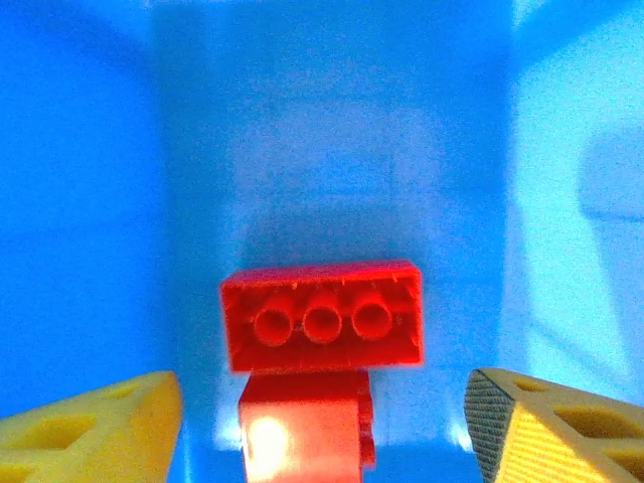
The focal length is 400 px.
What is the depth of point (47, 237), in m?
0.094
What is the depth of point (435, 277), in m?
0.147
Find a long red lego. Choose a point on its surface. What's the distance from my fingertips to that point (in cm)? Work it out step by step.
Where the fingertips would meet: pixel (323, 391), depth ≈ 9.3 cm
Long red lego: pixel (349, 316), depth ≈ 13.4 cm
Ahead = object depth - fingertip depth = 13.4 - 9.3 = 4.1 cm
Right of the fingertips ≈ 0.9 cm
Down from the fingertips ≈ -1.0 cm
Distance = √(ahead² + right² + down²) = √(4.1² + 0.9² + (-1.0)²) = 4.3 cm
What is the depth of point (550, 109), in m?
0.123
